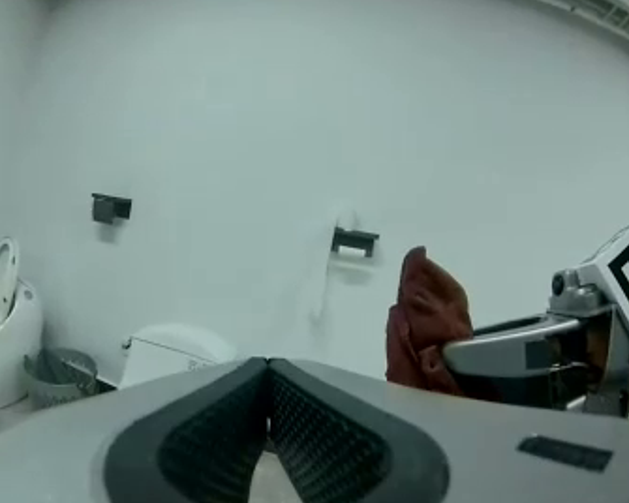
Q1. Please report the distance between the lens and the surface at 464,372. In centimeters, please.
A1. Roughly 20.2 centimeters.

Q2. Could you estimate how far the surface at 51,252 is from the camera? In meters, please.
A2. Close to 1.197 meters.

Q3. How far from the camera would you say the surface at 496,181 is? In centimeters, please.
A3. Roughly 114.7 centimeters from the viewpoint.

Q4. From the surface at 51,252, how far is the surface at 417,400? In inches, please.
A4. Estimated: 73.6 inches.

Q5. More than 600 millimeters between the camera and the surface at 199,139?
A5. yes

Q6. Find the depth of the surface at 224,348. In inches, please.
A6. Its depth is about 37.6 inches.

